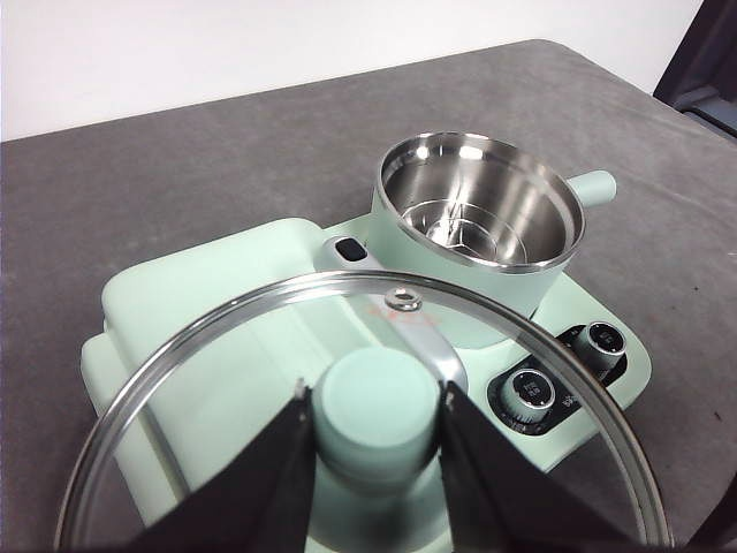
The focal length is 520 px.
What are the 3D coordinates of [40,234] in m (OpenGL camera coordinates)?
(-0.303, 0.038, -0.474)

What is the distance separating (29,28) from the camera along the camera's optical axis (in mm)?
498

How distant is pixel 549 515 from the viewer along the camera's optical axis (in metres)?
0.072

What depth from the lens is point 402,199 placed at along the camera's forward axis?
42.9 centimetres

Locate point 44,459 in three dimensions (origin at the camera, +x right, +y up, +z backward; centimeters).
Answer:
(-21.9, -12.0, -34.5)

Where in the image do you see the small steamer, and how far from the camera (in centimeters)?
(479, 218), 45.1 centimeters

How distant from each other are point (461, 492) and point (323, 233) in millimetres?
335

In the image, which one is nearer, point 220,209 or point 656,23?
point 220,209

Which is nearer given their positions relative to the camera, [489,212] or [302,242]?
[302,242]

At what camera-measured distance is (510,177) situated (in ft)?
1.435

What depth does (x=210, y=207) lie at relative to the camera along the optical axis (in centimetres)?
53.4

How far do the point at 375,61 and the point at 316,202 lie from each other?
34.2cm

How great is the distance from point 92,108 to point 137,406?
54.9 cm

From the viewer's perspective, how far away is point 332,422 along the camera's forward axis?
0.351ft

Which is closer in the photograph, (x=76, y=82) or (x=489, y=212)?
(x=489, y=212)

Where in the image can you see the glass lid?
(206, 346)

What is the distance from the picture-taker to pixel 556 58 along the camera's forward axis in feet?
3.118

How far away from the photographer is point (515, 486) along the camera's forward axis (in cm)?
7.8

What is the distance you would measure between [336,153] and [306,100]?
12.3 cm
